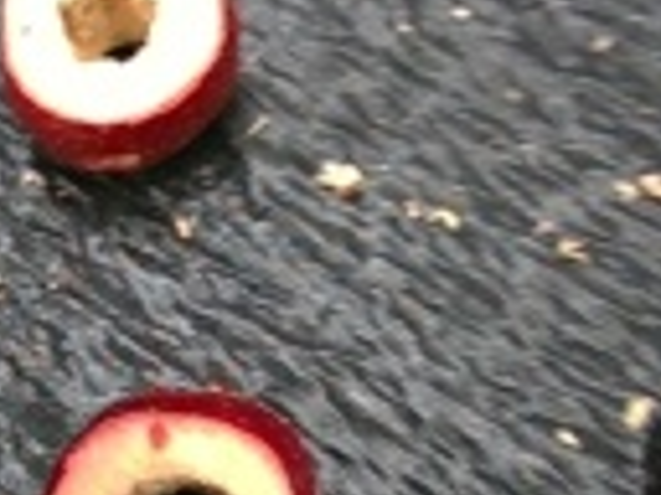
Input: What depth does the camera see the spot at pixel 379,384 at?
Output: 13.4 centimeters
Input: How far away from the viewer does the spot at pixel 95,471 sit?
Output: 11.1 centimeters
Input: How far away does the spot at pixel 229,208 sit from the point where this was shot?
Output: 14.1 centimeters
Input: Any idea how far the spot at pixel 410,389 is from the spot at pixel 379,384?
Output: 0.4 centimeters
